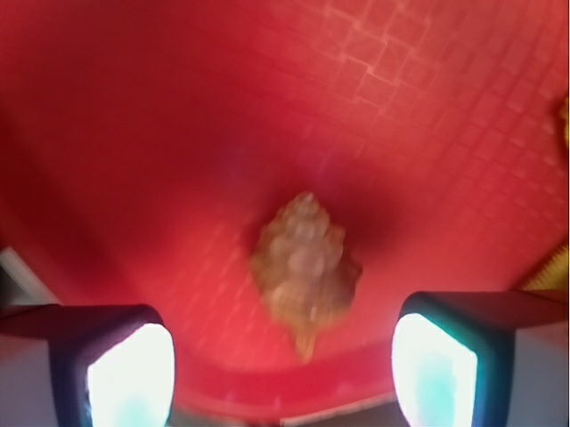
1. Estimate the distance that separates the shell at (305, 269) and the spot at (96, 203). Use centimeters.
Roughly 7.5 cm.
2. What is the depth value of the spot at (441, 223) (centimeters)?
The camera is 10.7 cm from the spot at (441, 223).
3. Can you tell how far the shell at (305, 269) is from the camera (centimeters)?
It's about 9.3 cm away.
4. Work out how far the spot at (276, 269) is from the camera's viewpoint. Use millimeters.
94 mm or so.
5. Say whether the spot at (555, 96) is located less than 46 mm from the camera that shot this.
No.
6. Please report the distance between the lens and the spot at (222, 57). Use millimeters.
The camera is 81 mm from the spot at (222, 57).
